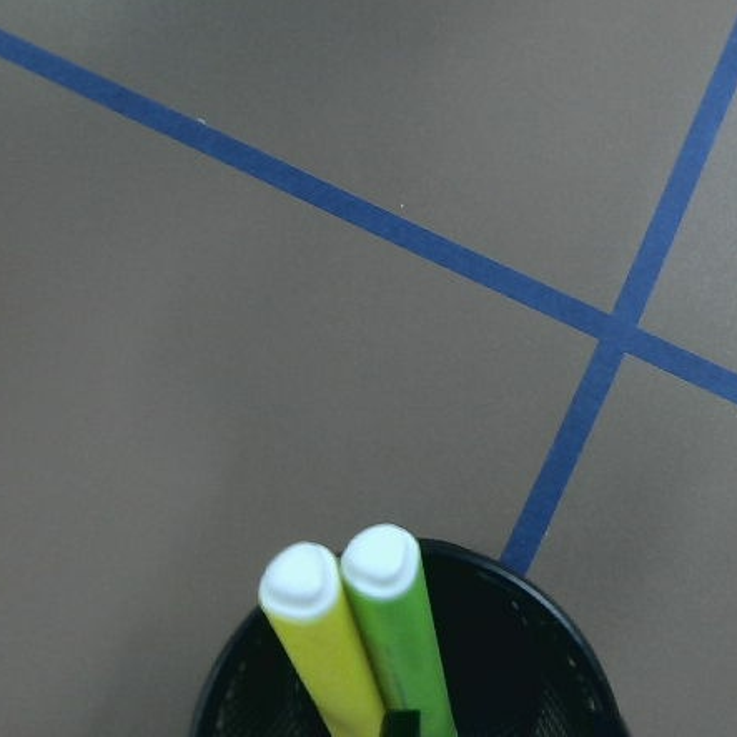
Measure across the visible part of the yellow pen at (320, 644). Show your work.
Actual span: about 1.5 cm
Edges: (289, 655), (358, 632)
Span in the image = sqrt((358 - 289)^2 + (655 - 632)^2) = 73 px
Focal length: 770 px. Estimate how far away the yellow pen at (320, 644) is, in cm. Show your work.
Depth = focal length * actual span / span in the image = 770 * 1.5 / 73 = 15.8 cm
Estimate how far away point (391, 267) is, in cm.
27.6
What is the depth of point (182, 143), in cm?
28.5
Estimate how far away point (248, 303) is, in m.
0.27
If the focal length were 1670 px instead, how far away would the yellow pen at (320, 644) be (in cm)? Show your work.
Depth = focal length * actual span / span in the image = 1670 * 1.5 / 73 = 34.3 cm
